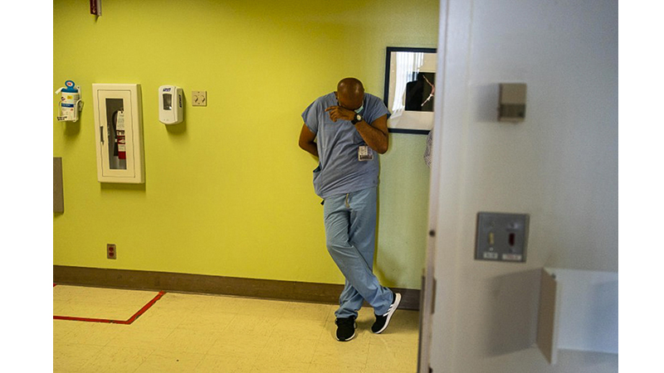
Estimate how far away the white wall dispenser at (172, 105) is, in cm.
364.6
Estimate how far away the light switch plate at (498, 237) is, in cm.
126.0
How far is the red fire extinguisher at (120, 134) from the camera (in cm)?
381.8
